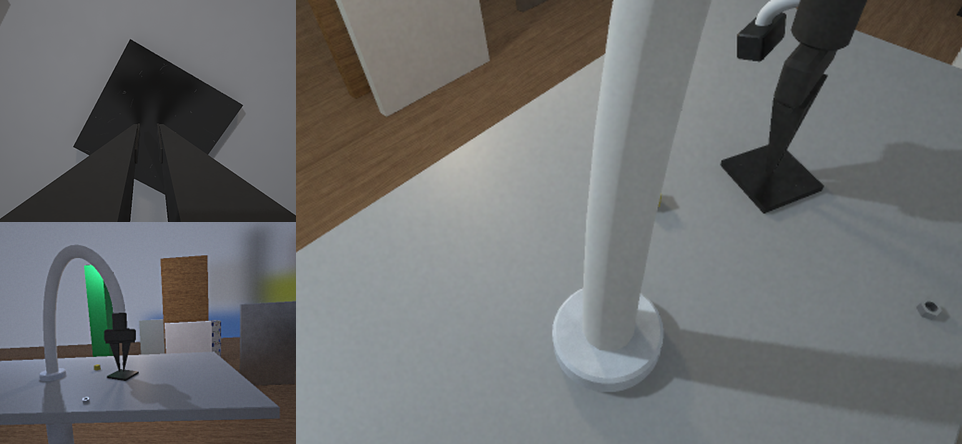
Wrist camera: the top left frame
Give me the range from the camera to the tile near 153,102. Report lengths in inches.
5.3in.
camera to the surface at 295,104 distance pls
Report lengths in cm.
13.9cm.
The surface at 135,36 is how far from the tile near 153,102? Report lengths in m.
0.043m.
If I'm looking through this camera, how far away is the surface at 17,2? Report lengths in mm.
126mm.
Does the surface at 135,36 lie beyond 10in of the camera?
No.
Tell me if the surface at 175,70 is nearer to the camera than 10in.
Yes.
